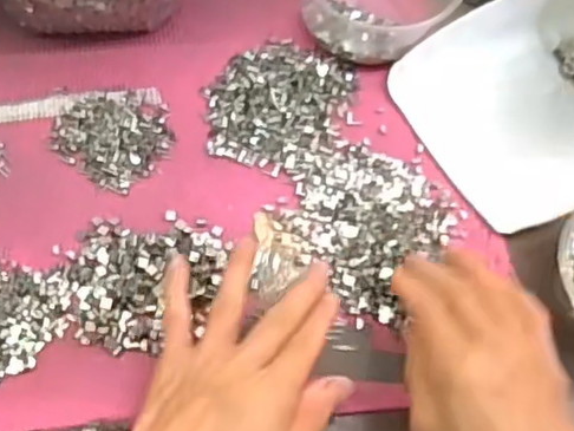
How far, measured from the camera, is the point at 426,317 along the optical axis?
368 millimetres

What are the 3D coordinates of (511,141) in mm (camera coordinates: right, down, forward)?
(152, -50, 505)

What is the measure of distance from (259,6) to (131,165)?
165 millimetres

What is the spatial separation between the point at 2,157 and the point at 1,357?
139 millimetres

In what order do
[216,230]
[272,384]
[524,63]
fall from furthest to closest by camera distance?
[524,63] > [216,230] > [272,384]

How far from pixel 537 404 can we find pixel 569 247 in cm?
13.5

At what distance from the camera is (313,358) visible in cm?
36.9

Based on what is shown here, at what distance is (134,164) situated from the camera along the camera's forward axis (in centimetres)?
45.3

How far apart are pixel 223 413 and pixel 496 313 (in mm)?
150

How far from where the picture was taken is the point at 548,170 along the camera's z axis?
19.45 inches

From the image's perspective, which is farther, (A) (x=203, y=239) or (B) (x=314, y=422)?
(A) (x=203, y=239)

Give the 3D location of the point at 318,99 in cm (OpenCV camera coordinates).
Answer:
(1.9, -7.9, 49.0)

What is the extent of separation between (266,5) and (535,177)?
8.94 inches

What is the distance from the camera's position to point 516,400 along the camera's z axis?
33.1 centimetres

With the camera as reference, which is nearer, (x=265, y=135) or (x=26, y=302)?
(x=26, y=302)

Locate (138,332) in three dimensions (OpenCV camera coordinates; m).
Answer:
(-0.089, 0.070, 0.399)

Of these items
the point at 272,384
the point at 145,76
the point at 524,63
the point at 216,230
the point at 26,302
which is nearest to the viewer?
the point at 272,384

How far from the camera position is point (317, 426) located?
353 mm

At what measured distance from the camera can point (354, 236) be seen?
0.446 meters

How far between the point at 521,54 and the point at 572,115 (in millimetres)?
63

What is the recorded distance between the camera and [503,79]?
0.524 metres

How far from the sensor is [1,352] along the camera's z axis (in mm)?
381

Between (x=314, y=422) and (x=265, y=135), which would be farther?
(x=265, y=135)
